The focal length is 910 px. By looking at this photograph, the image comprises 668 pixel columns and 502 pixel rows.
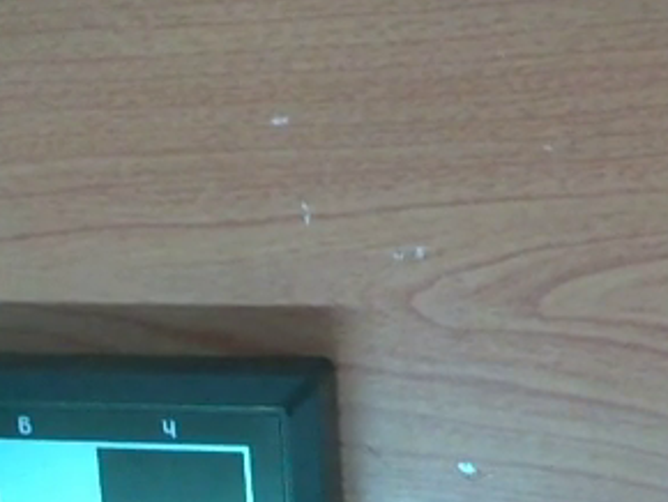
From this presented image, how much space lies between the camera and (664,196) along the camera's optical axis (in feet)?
0.559

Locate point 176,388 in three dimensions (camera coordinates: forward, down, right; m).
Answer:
(0.187, 0.027, -0.031)

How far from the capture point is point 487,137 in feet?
0.581

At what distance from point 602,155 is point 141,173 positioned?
0.096 meters

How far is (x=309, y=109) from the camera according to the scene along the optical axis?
0.185m

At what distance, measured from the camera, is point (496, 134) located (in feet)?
0.580

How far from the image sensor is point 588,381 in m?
0.180

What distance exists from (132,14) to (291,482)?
0.331 feet

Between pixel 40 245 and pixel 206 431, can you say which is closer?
pixel 206 431

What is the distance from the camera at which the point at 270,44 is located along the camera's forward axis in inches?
7.29

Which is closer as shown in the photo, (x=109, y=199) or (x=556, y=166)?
(x=556, y=166)

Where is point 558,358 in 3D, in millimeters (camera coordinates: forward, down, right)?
(181, 22, 46)

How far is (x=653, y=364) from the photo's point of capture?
0.579ft

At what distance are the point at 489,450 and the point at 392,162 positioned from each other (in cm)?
6.4

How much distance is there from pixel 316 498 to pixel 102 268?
6.8 centimetres

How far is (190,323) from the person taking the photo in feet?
0.658

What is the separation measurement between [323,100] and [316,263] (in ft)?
0.111

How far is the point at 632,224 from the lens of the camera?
0.173m

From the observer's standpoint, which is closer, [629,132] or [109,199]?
[629,132]

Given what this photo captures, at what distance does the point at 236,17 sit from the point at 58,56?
0.132 ft

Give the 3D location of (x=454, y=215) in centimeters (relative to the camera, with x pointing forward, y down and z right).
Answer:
(18.2, -0.7, 2.5)
